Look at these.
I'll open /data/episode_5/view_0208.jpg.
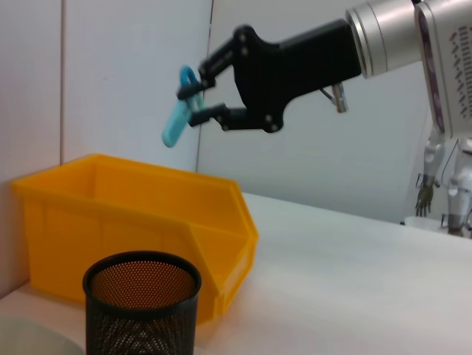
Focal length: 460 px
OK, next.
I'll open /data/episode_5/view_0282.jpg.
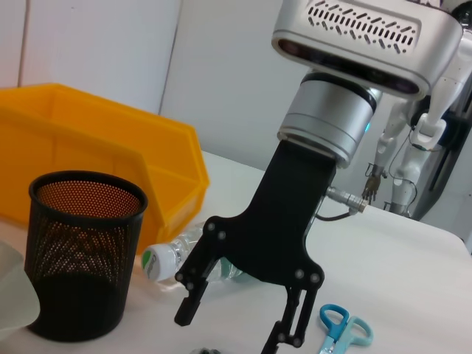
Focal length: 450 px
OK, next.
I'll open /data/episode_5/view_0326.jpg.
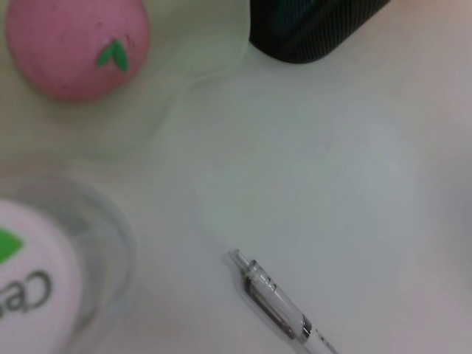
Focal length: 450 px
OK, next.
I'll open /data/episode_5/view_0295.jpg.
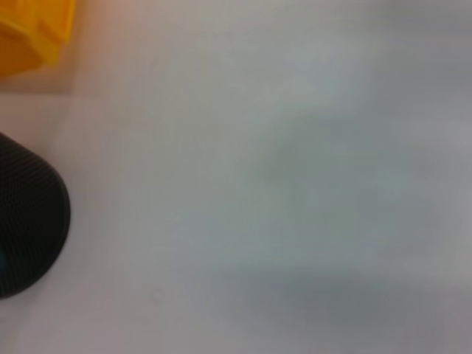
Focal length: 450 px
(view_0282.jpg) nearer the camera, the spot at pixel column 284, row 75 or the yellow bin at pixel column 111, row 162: The yellow bin at pixel column 111, row 162
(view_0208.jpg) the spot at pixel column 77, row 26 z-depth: 48.3 cm
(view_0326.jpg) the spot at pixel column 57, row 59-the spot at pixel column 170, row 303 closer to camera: The spot at pixel column 57, row 59
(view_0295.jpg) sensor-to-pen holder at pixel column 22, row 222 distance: 18.9 cm
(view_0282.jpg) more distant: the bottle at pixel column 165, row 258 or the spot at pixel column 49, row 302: The bottle at pixel column 165, row 258
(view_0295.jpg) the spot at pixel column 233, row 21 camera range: 25.5 cm
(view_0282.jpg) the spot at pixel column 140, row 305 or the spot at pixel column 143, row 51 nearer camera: The spot at pixel column 140, row 305
